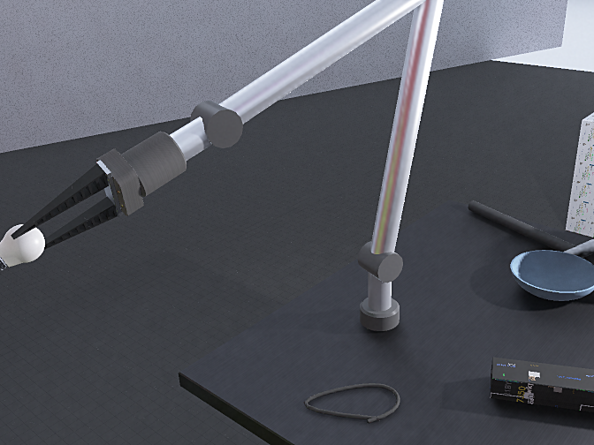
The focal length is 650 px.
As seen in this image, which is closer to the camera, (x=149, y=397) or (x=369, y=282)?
(x=369, y=282)

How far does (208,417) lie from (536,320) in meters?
1.029

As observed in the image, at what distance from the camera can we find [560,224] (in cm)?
276.2

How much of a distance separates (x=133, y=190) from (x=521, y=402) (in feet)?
2.029

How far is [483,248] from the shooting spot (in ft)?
4.421

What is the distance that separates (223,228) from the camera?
2885 mm

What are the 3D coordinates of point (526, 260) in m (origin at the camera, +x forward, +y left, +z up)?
(1.241, -0.444, -0.073)

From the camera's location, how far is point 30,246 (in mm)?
744

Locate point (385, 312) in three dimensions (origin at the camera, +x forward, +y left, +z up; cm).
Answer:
(109.1, -15.1, -15.2)

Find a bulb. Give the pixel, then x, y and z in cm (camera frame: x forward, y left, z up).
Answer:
[13, 252], at (74.0, 32.3, -3.4)

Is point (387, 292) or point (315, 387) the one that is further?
point (387, 292)

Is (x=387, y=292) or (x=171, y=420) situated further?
(x=171, y=420)

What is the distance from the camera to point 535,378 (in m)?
0.917

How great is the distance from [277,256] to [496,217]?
1306 mm

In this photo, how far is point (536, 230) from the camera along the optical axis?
4.452ft

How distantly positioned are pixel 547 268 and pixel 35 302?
73.32 inches

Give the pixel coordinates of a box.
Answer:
(561, 387)

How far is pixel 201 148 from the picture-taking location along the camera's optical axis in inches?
33.37

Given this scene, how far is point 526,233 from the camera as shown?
1371 mm

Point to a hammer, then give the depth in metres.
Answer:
[533, 231], 1.358 metres
